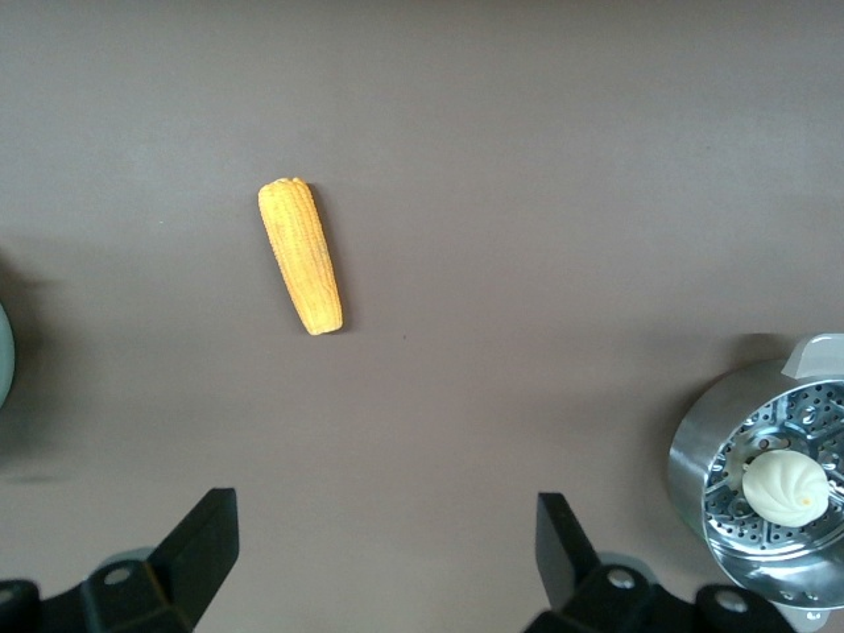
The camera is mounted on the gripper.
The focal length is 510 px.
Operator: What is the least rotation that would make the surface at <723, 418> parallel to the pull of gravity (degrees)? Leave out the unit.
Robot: 1
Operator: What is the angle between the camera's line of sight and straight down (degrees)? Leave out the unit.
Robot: 10
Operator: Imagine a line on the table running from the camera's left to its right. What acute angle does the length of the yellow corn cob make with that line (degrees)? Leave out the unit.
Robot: 75
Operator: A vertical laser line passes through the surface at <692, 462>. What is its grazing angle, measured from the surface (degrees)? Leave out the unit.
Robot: 1
